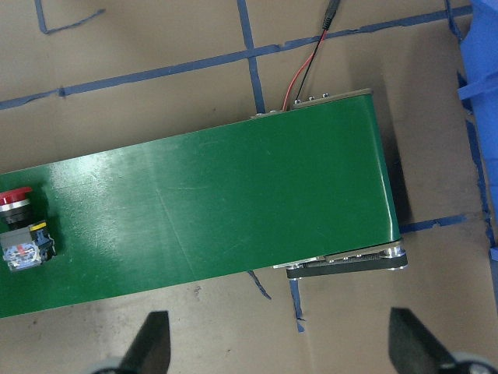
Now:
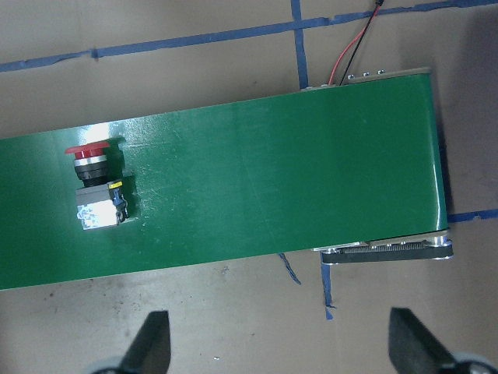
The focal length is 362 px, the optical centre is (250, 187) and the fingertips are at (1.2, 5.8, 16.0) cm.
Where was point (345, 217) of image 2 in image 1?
[300, 235]
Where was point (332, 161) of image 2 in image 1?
[282, 184]
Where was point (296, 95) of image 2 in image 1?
[242, 124]
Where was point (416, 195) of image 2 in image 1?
[366, 211]
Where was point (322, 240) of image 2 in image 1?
[280, 258]
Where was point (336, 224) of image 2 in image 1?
[291, 241]
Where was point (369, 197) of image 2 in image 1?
[320, 215]
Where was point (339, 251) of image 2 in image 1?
[302, 266]
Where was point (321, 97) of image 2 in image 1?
[266, 125]
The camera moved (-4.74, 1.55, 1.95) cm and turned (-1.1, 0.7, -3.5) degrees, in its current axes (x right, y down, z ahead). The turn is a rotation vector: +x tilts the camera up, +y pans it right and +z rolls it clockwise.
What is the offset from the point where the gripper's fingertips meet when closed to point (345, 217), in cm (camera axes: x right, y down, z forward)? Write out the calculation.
Match in image 1: (300, 235)
Lens distortion: small
With the camera's turn undone = (300, 235) rotated by (1.1, -0.7, 3.5) degrees = (293, 231)
Disparity in x = 293 - 345 = -52 px
Pixels from centre = 293 - 250 = 43 px
Depth = (focal length × move right - pixels from centre × move ahead) / disparity = (362 × (-4.74) - 43 × 1.95) / (-52) = (-1715.88 - 83.85) / (-52) = -1799.73 / (-52) = 34.6 cm
Right of the camera = (x - centre x) × depth / focal length = (345 - 250) × 34.6 / 362 = 9.1 cm
Down from the camera = (y - centre y) × depth / focal length = (217 - 187) × 34.6 / 362 = 2.9 cm
From the fingertips = (right, down, depth) - fingertips = (9.1, 2.9, 34.6) - (1.2, 5.8, 16.0) = (7.9, -2.9, 18.6) cm
Would the fingertips close on that exact spot? no
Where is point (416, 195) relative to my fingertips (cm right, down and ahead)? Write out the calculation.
Match in image 1: (366, 211)
Lens distortion: small
With the camera's turn undone = (366, 211) rotated by (1.1, -0.7, 3.5) degrees = (360, 211)
Disparity in x = 360 - 416 = -56 px
Pixels from centre = 360 - 250 = 110 px
Depth = (focal length × move right - pixels from centre × move ahead) / disparity = (362 × (-4.74) - 110 × 1.95) / (-56) = (-1715.88 - 214.5) / (-56) = -1930.38 / (-56) = 34.5 cm
Right of the camera = (x - centre x) × depth / focal length = (416 - 250) × 34.5 / 362 = 15.8 cm
Down from the camera = (y - centre y) × depth / focal length = (195 - 187) × 34.5 / 362 = 0.8 cm
From the fingertips = (right, down, depth) - fingertips = (15.8, 0.8, 34.5) - (1.2, 5.8, 16.0) = (14.6, -5.0, 18.5) cm
Would the fingertips close on that exact spot? no
